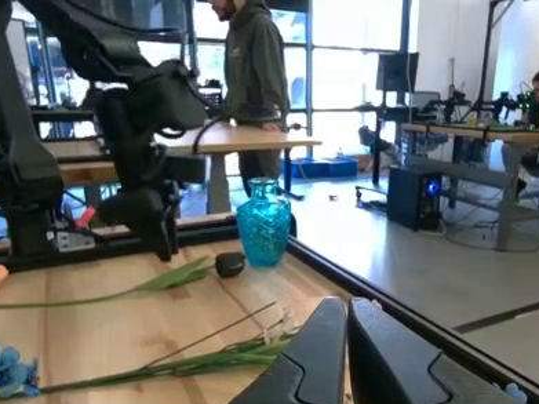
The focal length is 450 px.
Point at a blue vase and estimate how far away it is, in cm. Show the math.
Location: (263, 214)
Edges: (263, 178), (263, 266)
Size in pixels = 266 - 178 = 88 px
Real size ~ 12.9 cm
Distance from the camera = focal length * real size / size in pixels = 450 * 12.9 / 88 = 66.0 cm
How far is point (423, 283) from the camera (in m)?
2.731
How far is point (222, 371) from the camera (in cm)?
41.8
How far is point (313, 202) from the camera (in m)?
4.655
